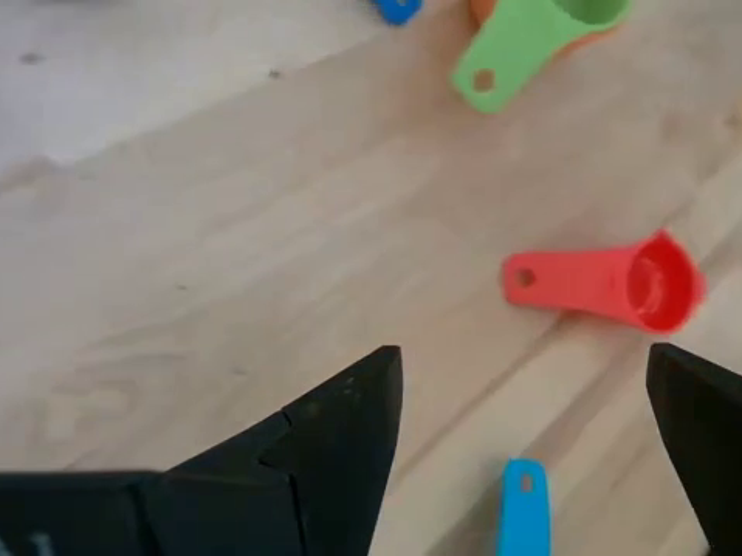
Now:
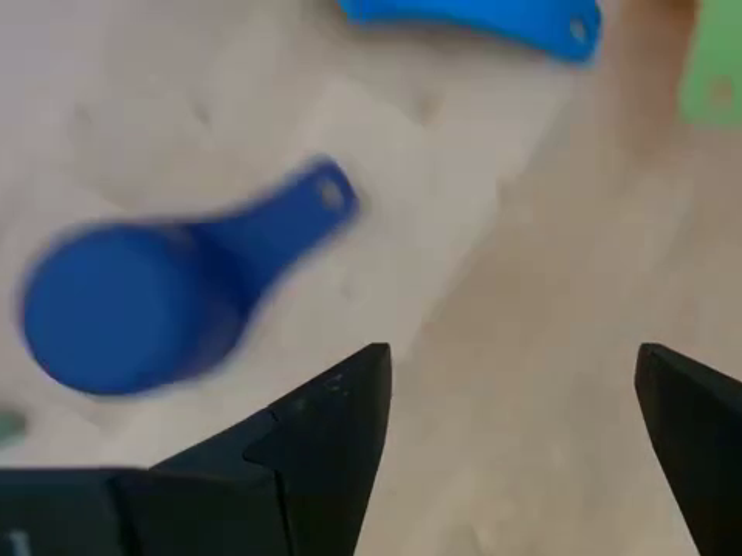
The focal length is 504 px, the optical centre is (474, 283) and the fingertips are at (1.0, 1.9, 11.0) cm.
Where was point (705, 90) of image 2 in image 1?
[473, 75]
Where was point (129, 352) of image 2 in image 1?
out of view
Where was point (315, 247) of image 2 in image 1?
out of view
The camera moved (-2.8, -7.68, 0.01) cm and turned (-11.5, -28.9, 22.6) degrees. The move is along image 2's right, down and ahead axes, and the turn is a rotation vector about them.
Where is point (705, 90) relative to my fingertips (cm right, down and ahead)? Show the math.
In image 1: (473, 75)
Lens distortion: small
Corrected for the turn = (473, 75) rotated by (11.5, 28.9, -22.6) degrees = (631, -119)
Parallax in y = -119 - 90 = -209 px
Pixels from centre = -119 - 283 = -402 px
Depth = (focal length * move down - pixels from centre * move ahead) / parallax = (504 * (-7.68) - (-402) * 0.01) / (-209) = (-3870.72 - (-4.02)) / (-209) = -3866.7 / (-209) = 18.5 cm
Right of the camera ~ 8.6 cm
Down from the camera ~ -7.2 cm
From the fingertips = (right, down, depth) - fingertips = (8.6, -7.2, 18.5) - (1.0, 1.9, 11.0) = (7.6, -9.1, 7.5) cm
Is that point where the fingertips would close? no
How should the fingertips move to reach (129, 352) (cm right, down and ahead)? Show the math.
In image 1: out of view, so can't triangulate
Depth by eye ~ 17.6 cm
Right of the camera ~ -12.2 cm
Down from the camera ~ 2.4 cm
From the fingertips = (right, down, depth) - fingertips = (-12.2, 2.4, 17.6) - (1.0, 1.9, 11.0) = (-13.2, 0.5, 6.6) cm
Is that point where the fingertips would close? no
